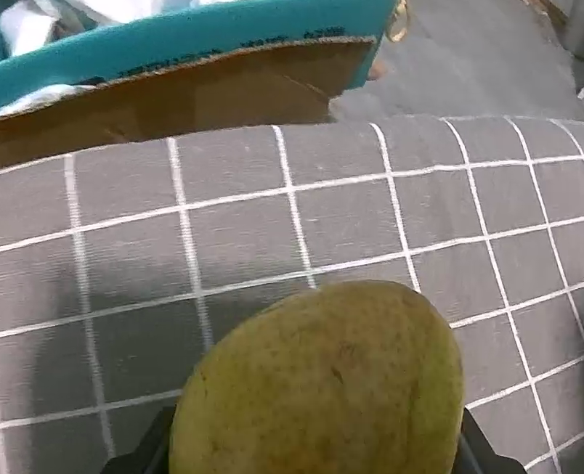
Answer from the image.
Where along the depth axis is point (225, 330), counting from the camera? 0.15 m.
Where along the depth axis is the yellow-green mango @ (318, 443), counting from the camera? 0.06 m.
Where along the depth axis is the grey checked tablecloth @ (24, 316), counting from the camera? 0.14 m.
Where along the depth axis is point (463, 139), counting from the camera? 0.19 m.
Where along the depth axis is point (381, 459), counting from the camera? 0.07 m.
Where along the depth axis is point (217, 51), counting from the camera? 0.31 m.
